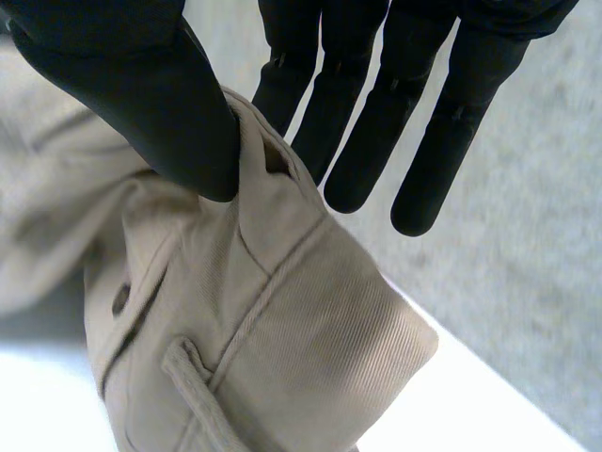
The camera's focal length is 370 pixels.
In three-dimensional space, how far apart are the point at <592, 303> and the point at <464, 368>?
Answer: About 0.207 m, straight-line.
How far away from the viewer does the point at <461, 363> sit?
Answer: It's about 0.581 m away.
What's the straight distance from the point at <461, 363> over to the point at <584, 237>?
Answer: Roughly 0.260 m.
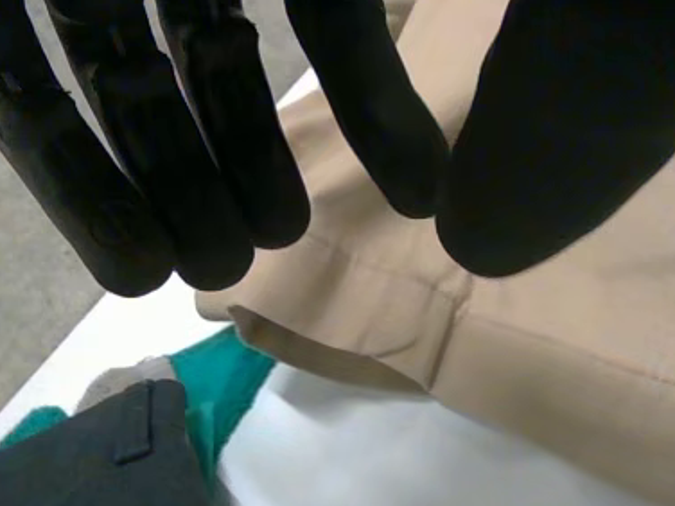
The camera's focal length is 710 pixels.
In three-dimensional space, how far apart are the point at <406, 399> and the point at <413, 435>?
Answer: About 0.018 m, straight-line.
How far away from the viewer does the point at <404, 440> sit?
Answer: It's about 0.244 m away.
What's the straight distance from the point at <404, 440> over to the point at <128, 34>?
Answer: Roughly 0.171 m.
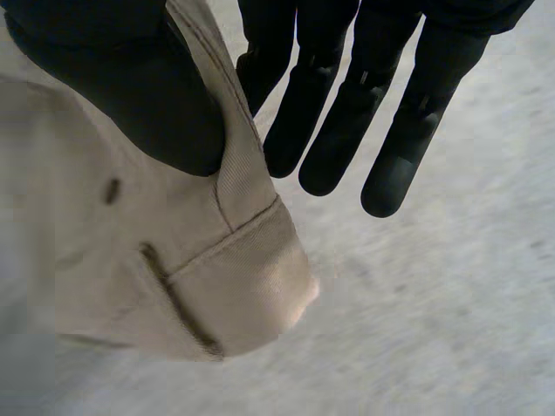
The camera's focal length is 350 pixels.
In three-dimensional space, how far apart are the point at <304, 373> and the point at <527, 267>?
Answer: About 0.392 m, straight-line.
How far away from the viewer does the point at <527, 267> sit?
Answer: It's about 0.549 m away.
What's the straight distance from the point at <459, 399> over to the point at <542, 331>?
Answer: Roughly 0.175 m.
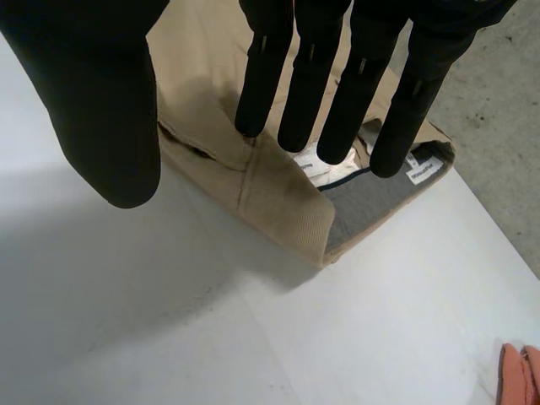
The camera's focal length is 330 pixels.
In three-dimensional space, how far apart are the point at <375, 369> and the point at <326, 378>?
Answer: About 0.042 m, straight-line.
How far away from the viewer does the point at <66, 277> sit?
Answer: It's about 0.110 m away.
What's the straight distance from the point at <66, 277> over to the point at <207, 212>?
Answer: Roughly 0.065 m.
